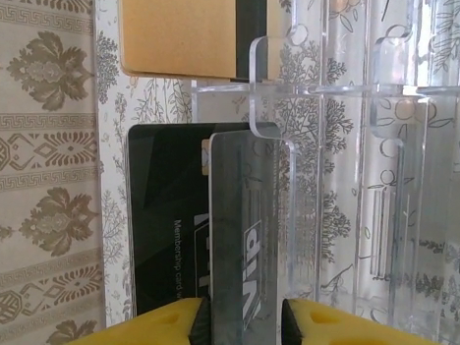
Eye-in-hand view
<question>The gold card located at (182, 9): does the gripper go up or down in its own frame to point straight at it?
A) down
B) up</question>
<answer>B)</answer>
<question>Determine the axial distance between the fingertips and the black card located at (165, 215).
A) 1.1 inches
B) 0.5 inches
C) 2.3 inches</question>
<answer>A)</answer>
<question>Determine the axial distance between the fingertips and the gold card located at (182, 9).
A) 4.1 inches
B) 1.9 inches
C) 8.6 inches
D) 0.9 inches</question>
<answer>B)</answer>
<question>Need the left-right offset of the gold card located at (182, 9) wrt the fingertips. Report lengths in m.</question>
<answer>left by 0.018 metres</answer>
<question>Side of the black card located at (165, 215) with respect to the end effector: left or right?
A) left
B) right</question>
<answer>A)</answer>
